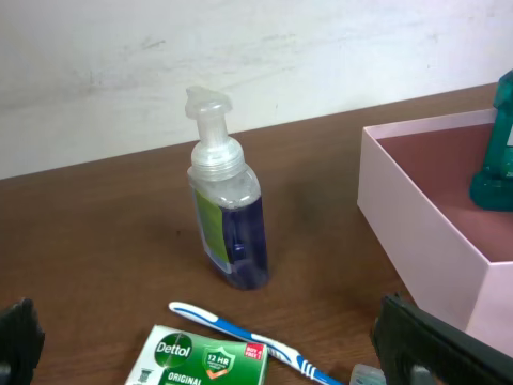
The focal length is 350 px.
Compute the lateral displacement of the teal bottle near (512, 182) from the center of the fingertips. Measure in centimetres.
Answer: right by 28
Compute the lateral displacement of the toothbrush near (289, 356) from the center of the fingertips. Measure in centimetres.
Answer: right by 6
Along the hand's own axes, what displacement gets it to the soap box near (186, 358)? Measure in centimetres.
Answer: left by 2; down by 13; forward by 9
